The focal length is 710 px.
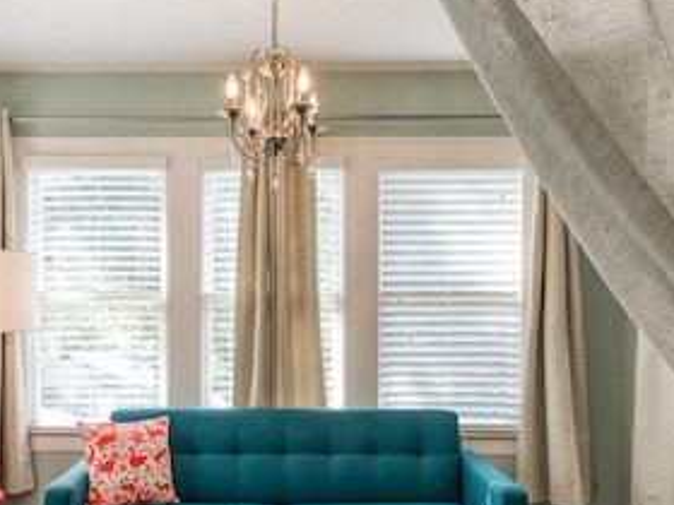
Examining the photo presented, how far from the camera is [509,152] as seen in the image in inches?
153

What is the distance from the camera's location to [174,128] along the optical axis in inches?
149

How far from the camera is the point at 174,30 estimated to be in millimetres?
3315

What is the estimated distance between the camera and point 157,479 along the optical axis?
2975mm

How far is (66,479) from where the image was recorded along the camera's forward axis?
2759 millimetres

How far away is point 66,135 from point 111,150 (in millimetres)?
260

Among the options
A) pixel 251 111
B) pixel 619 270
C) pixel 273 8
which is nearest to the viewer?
pixel 619 270

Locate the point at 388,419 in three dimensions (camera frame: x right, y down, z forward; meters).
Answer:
(0.23, 0.79, 3.34)

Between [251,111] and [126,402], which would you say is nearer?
[251,111]

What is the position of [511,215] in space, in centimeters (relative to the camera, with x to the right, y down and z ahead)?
(90, -18, 392)

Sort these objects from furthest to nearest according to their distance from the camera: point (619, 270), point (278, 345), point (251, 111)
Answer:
1. point (278, 345)
2. point (251, 111)
3. point (619, 270)

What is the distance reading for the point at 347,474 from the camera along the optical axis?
3.22 m

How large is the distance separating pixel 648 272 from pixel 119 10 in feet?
8.98

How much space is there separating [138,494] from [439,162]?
226 centimetres

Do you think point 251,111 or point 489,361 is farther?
point 489,361

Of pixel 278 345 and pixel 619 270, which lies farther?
pixel 278 345

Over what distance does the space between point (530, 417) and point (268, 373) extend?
1361 mm

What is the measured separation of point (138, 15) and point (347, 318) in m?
1.80

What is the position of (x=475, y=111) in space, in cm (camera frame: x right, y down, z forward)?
(70, -73, 390)

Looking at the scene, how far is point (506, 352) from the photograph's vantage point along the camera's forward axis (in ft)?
12.7

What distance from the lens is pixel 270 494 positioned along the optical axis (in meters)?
3.18

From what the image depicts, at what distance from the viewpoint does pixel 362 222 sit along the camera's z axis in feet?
12.6

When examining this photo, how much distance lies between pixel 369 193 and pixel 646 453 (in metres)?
1.83
